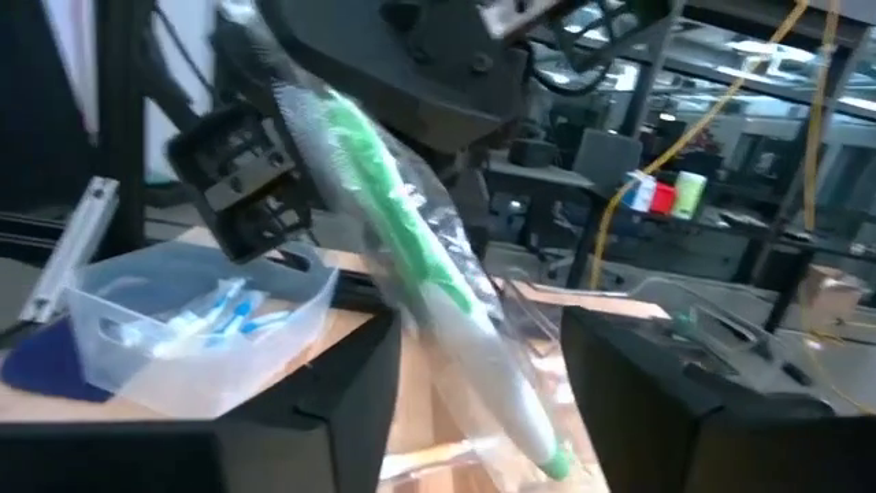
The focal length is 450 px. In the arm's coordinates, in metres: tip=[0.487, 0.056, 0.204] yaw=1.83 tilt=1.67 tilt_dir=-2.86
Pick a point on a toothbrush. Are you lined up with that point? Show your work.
Toothbrush: at (463, 330)
Going straight down, the gripper lands at: (472, 403)
Offset right in the image ≈ -0.007 m
Offset up in the image ≈ -0.012 m (measured in the arm's xy plane; from this camera angle, the point appears above the landing spot)
Image right, in the arm's axes = (cos(yaw), sin(yaw)) = (cos(1.83), sin(1.83)) = (-0.256, 0.967)
Image up, in the arm's axes = (-sin(yaw), cos(yaw)) = (-0.967, -0.256)
Move = offset right · image right + offset up · image up = -0.007 · (-0.256, 0.967) + (-0.012) · (-0.967, -0.256) = (0.013, -0.004) m
Target = tip + move = (0.487, 0.056) + (0.013, -0.004) = (0.500, 0.052) m
Distance to move = √(0.013² + (-0.004)²) = 0.014 m
Lined up (within 0.02 m)? 0.014 < 0.02, so yes
